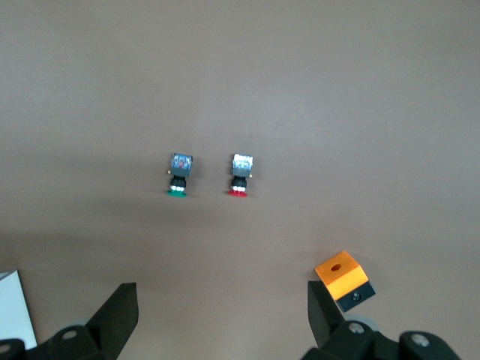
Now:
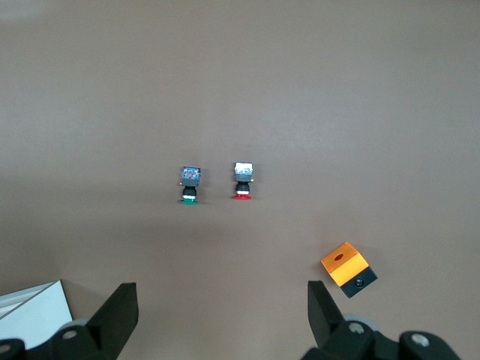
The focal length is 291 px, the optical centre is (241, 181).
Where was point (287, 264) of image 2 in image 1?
[279, 269]
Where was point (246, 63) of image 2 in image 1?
[256, 41]
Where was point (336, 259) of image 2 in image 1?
[333, 269]
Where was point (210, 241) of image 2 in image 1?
[196, 238]
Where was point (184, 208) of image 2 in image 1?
[171, 201]
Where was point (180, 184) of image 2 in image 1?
[168, 172]
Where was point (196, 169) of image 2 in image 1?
[189, 158]
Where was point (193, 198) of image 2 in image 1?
[182, 190]
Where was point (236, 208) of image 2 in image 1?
[229, 205]
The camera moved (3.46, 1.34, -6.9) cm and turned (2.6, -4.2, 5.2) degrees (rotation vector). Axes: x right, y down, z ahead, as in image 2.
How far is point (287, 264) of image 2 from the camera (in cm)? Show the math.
In image 1: (279, 269)
Lens distortion: small
Without the rotation = (279, 269) rotated by (-2.6, 4.2, -5.2) degrees = (310, 280)
Shift in x = 310 − 287 = 23 px
Pixels from centre = 310 − 241 = 69 px
Depth = (focal length × move right − pixels from centre × move ahead) ÷ shift = (291 × 3.46 − 69 × (-6.9)) ÷ 23 = (1006.86 − (-476.1)) ÷ 23 = 1482.96 ÷ 23 = 64.5 cm
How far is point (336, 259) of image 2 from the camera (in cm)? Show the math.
In image 1: (333, 269)
Lens distortion: small
Without the rotation = (333, 269) rotated by (-2.6, 4.2, -5.2) degrees = (367, 276)
Shift in x = 367 − 336 = 31 px
Pixels from centre = 367 − 241 = 126 px
Depth = (focal length × move right − pixels from centre × move ahead) ÷ shift = (291 × 3.46 − 126 × (-6.9)) ÷ 31 = (1006.86 − (-869.4)) ÷ 31 = 1876.26 ÷ 31 = 60.5 cm
